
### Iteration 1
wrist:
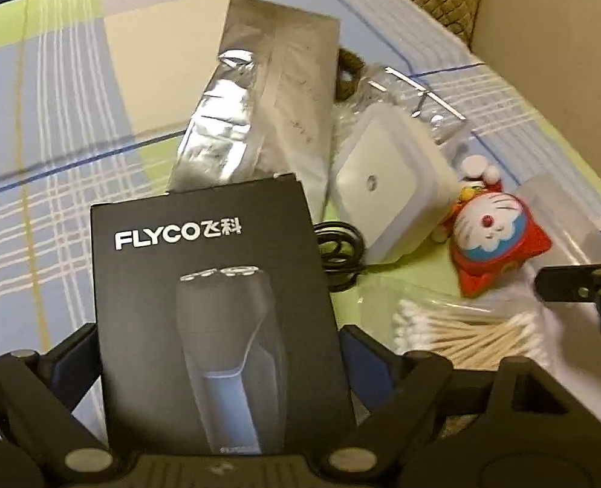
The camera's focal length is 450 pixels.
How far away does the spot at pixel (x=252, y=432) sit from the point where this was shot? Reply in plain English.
I'd estimate 10.8 cm.

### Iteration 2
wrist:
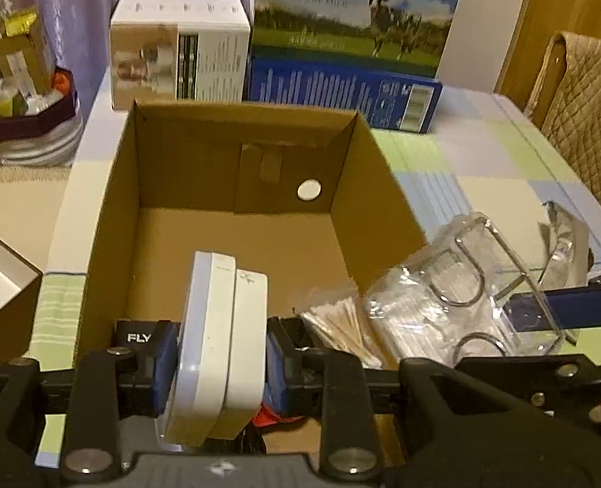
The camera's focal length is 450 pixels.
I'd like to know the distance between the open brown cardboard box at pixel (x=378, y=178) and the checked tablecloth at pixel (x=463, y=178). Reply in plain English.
About 29.5 cm apart.

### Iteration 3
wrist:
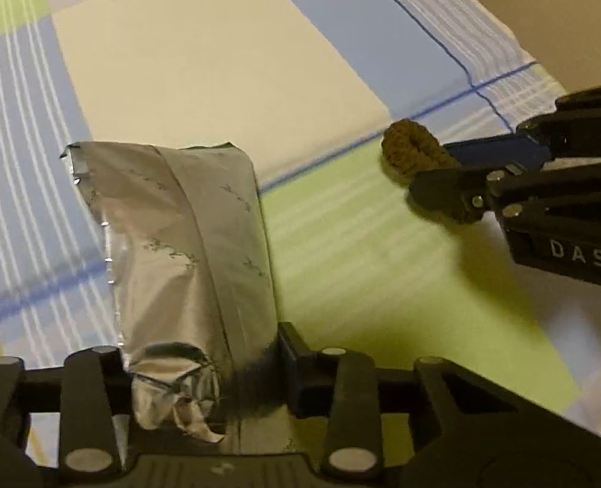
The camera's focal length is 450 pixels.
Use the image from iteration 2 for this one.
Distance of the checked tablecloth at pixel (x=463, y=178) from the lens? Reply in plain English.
Roughly 61.7 cm.

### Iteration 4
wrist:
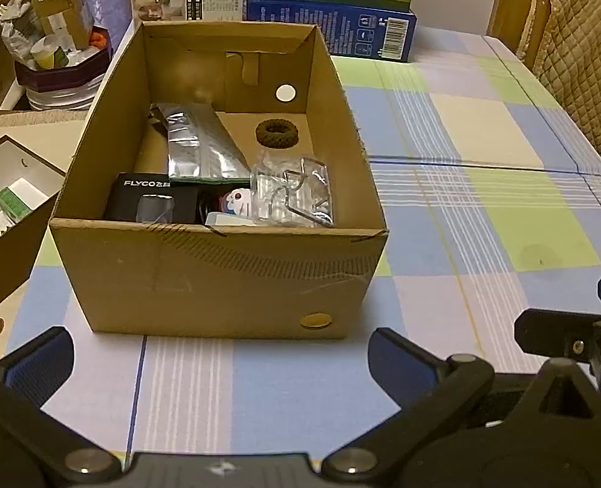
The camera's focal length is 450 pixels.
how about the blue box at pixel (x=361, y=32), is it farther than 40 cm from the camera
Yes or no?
Yes.
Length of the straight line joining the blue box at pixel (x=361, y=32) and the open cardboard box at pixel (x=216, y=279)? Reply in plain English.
roughly 56.7 cm
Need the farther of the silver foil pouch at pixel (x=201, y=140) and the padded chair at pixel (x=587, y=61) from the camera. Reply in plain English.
The padded chair, I'd say.
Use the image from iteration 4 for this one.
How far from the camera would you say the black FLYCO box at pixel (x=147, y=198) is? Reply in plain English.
It's 38.9 cm away.
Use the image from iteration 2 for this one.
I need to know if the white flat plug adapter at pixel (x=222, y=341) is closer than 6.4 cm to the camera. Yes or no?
No.
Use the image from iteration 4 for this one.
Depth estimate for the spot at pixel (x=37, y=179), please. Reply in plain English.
The spot at pixel (x=37, y=179) sits about 77.0 cm away.
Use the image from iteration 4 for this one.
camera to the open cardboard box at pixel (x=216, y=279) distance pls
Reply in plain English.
Around 29.8 cm.
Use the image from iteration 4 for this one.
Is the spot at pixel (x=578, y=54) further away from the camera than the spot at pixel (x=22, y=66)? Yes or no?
No.
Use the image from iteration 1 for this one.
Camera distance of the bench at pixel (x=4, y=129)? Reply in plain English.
The camera is 25.5 cm from the bench at pixel (x=4, y=129).
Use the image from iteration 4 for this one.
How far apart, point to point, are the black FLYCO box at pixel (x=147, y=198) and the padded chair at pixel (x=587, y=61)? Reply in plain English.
~105.1 cm
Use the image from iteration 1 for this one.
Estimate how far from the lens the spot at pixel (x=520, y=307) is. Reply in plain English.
It's roughly 23.2 cm from the lens.
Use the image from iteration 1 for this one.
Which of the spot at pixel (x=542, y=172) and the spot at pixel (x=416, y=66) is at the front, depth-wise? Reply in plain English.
The spot at pixel (x=542, y=172) is nearer the lens.
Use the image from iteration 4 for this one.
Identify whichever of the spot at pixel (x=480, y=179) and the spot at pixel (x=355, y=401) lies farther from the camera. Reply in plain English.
The spot at pixel (x=480, y=179), I'd say.
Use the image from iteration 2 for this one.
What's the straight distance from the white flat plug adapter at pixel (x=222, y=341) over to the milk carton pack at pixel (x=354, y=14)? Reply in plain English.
It comes to 52.7 cm.
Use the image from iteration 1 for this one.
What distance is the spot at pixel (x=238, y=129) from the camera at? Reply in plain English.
22.9 cm.
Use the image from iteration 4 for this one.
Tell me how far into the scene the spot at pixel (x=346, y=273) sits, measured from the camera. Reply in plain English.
About 30.3 cm.
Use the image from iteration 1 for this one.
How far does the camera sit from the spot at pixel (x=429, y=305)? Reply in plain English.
The camera is 22.3 cm from the spot at pixel (x=429, y=305).
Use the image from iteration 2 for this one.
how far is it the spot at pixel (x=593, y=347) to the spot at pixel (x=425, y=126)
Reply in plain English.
I'd say 40.8 cm.
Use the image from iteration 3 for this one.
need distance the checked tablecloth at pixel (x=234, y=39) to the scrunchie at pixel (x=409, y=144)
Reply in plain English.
Close to 11.7 cm.
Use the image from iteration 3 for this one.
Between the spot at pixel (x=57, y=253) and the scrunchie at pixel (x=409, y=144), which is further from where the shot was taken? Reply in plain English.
The farther one is the scrunchie at pixel (x=409, y=144).
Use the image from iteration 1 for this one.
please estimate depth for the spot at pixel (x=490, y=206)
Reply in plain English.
20.9 cm.
